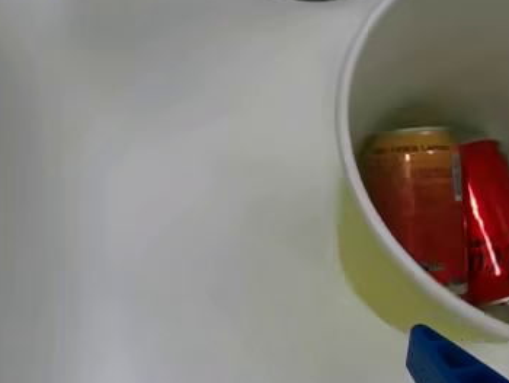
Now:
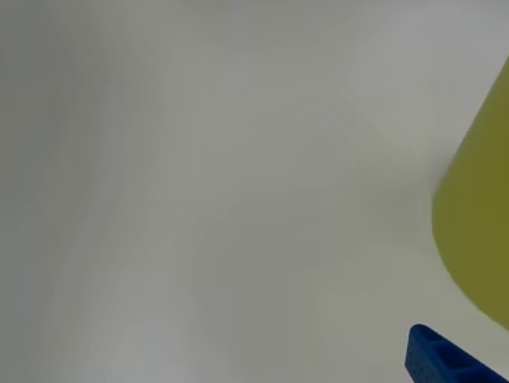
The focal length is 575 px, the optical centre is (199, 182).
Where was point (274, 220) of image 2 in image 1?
[199, 268]
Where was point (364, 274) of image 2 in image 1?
[281, 305]
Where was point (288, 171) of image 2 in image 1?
[207, 218]
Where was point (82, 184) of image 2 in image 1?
[31, 264]
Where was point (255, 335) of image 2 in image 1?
[193, 375]
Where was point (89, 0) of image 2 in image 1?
[11, 80]
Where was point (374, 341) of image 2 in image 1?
[294, 364]
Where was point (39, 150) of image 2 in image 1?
out of view
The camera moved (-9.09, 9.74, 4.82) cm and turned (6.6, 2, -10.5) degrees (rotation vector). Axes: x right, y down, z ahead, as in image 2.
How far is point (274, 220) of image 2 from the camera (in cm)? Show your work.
In image 1: (199, 268)
Lens distortion: small
Without the rotation = (199, 268) rotated by (-6.6, -2, 10.5) degrees = (157, 334)
Disparity in x = 157 - 274 = -117 px
Pixels from centre = 157 - 199 = -42 px
Depth = (focal length × move right - pixels from centre × move ahead) / disparity = (575 × (-9.09) - (-42) × 4.82) / (-117) = (-5226.75 - (-202.44)) / (-117) = -5024.31 / (-117) = 42.9 cm
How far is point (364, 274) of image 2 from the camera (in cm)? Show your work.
In image 1: (281, 305)
Lens distortion: small
Without the rotation = (281, 305) rotated by (-6.6, -2, 10.5) degrees = (232, 387)
Disparity in x = 232 - 364 = -132 px
Pixels from centre = 232 - 199 = 33 px
Depth = (focal length × move right - pixels from centre × move ahead) / disparity = (575 × (-9.09) - 33 × 4.82) / (-132) = (-5226.75 - 159.06) / (-132) = -5385.81 / (-132) = 40.8 cm
